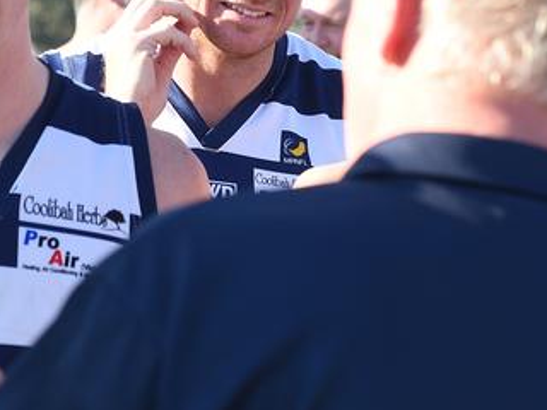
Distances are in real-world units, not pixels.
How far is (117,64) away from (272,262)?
10.2 ft

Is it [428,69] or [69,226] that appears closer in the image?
[428,69]

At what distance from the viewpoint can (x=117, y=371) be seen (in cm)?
187

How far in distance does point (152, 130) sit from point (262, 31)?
116cm

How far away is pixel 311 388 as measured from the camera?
189 cm

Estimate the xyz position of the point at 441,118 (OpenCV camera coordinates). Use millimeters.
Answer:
(196, -101, 2109)

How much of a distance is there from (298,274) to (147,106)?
9.86 ft

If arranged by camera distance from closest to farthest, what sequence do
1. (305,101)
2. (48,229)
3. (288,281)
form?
(288,281) < (48,229) < (305,101)

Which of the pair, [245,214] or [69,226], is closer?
[245,214]

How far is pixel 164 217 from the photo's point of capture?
198cm

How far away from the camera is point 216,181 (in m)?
5.45

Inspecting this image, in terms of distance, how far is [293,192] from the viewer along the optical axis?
6.74 ft

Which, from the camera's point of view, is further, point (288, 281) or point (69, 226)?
point (69, 226)

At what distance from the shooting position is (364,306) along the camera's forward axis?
1929 millimetres

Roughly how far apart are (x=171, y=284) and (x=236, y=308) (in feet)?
0.24

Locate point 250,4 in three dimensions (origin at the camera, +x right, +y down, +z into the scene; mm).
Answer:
(-70, -611, 5486)

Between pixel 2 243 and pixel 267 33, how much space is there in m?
1.67

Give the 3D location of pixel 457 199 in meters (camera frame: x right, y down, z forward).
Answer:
(0.21, -0.01, 2.06)

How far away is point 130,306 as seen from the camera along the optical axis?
190cm

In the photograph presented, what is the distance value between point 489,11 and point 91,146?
229 centimetres

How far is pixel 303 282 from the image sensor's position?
193 centimetres

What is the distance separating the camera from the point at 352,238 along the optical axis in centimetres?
197

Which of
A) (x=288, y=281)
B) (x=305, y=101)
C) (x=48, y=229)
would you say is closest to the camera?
(x=288, y=281)
